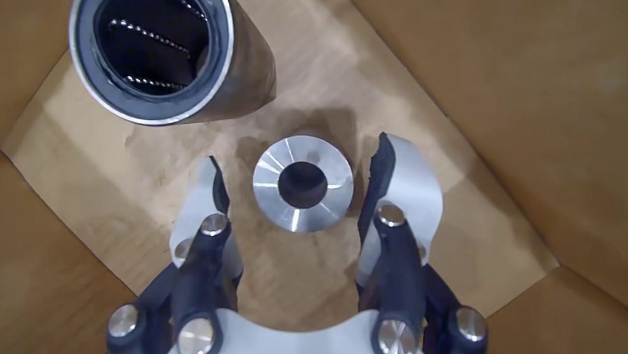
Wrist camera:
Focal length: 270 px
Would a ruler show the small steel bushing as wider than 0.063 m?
no

